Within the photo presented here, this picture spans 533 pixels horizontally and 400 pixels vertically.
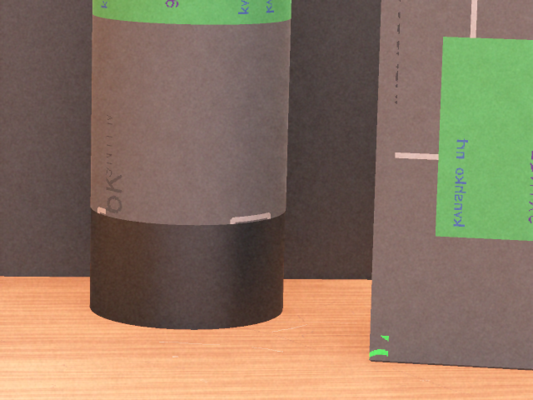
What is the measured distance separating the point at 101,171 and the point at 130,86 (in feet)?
0.125

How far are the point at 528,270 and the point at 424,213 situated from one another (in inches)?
1.63

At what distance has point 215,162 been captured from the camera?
772 mm

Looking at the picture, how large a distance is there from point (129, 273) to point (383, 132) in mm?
121

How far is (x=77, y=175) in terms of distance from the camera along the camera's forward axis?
0.862 metres

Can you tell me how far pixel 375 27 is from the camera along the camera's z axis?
33.86 inches

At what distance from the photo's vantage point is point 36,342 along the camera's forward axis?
75.6 cm

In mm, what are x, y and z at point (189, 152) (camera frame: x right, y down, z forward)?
(-29, -17, 770)

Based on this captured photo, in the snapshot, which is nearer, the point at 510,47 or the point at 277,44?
the point at 510,47

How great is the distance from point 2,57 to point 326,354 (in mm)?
201

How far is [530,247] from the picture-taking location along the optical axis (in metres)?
0.726

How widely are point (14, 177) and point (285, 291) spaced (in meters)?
0.122

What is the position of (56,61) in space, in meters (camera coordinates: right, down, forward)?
(-0.086, -0.057, 0.853)

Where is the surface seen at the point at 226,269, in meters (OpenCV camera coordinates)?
(-0.015, 0.026, 0.781)

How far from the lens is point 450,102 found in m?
0.721

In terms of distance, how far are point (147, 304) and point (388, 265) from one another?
102 mm

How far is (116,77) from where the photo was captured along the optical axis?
2.547ft

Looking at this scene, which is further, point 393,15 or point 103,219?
point 103,219

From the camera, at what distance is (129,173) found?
2.551 ft

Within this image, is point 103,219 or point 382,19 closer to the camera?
point 382,19

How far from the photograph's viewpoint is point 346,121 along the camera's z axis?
86.6 centimetres
